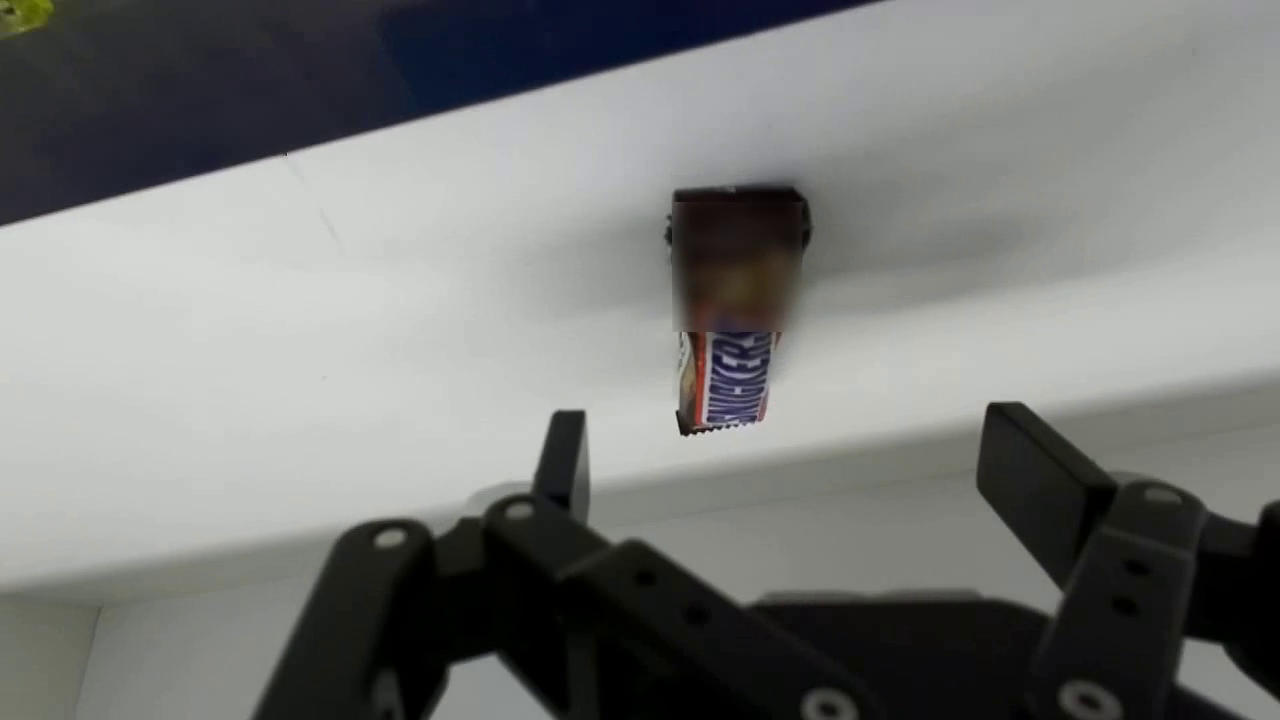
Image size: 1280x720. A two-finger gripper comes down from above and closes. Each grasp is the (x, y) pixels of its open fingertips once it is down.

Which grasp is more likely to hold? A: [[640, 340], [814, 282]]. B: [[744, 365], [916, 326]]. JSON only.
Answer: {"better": "A", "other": "finger_hits_object"}

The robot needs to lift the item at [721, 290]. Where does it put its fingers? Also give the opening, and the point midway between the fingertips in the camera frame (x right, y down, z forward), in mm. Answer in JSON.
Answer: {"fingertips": [[640, 311], [802, 300]], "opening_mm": 46, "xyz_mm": [21, -13, 207]}

